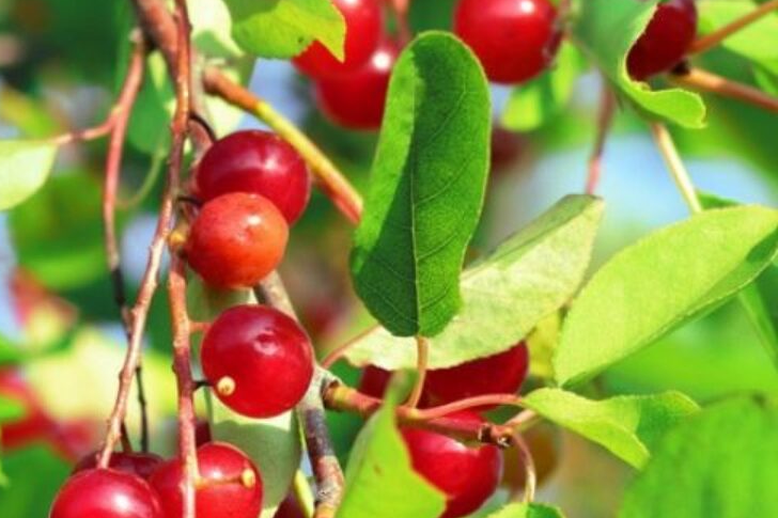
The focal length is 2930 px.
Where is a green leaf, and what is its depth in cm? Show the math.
Position in the image: (423, 186)
Endpoints: (402, 331), (446, 34)
Span in pixels = √((446 - 402)² + (331 - 34)²) = 300 px
Actual span ≈ 2.4 cm
Distance from the camera = focal length × actual span / span in pixels = 2930 × 2.4 / 300 = 23.4 cm
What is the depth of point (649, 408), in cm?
23.8
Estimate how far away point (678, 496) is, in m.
0.21
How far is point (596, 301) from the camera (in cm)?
24.3
